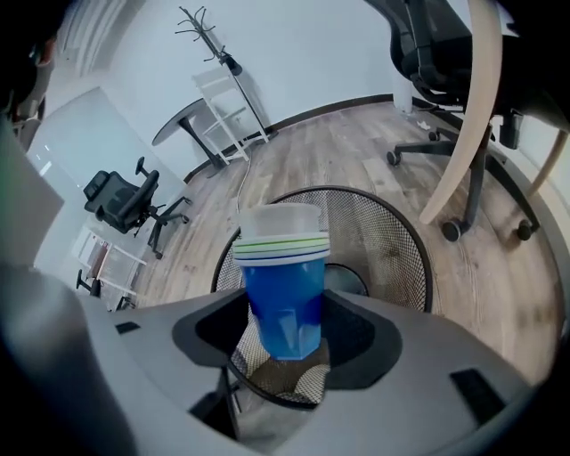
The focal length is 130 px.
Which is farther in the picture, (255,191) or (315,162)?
(255,191)

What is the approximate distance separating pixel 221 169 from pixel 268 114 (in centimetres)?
83.1

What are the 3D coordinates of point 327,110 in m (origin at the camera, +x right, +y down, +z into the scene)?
(0.472, -1.214, 1.169)

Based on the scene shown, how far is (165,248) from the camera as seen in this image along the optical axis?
905mm

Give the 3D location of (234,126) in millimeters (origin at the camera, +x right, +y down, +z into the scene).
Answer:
(-616, -1211, 1412)

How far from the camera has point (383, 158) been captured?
497mm

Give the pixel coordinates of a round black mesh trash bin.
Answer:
[392,232]

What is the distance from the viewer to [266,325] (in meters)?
0.087

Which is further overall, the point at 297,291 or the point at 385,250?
the point at 385,250

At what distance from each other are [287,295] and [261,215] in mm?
54

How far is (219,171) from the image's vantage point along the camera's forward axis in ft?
4.480

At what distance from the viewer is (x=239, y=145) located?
1.106 m

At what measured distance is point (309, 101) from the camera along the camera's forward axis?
1119 mm

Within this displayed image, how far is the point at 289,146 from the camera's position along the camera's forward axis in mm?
966

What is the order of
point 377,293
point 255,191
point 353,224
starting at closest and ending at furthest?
point 377,293
point 353,224
point 255,191

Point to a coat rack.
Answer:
(211, 44)

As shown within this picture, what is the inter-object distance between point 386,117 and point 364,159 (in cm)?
68.7

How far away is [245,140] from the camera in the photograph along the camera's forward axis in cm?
156.6

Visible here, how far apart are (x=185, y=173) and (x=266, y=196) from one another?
2261 mm
